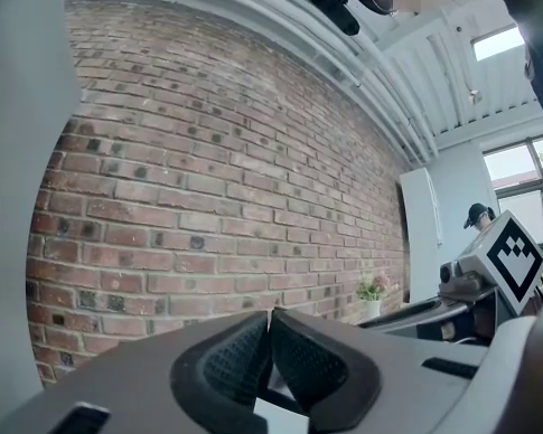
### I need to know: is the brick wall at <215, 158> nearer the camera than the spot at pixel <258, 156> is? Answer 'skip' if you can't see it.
Yep.

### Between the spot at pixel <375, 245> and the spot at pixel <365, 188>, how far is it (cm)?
40.2 centimeters.

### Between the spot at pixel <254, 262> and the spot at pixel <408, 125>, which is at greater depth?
The spot at pixel <408, 125>.

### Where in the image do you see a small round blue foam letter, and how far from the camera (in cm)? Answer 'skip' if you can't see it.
skip

